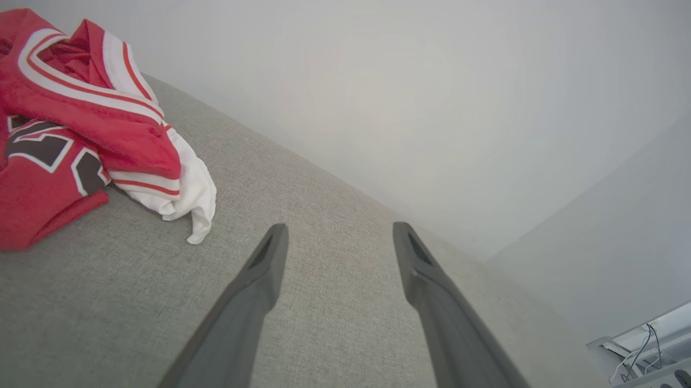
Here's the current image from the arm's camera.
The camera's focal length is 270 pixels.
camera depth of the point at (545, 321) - 18.6 inches.
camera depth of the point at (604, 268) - 32.1 inches.
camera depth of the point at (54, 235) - 6.3 inches.
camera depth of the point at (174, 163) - 7.3 inches.
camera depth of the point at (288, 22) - 17.8 inches.
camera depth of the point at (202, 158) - 11.1 inches.
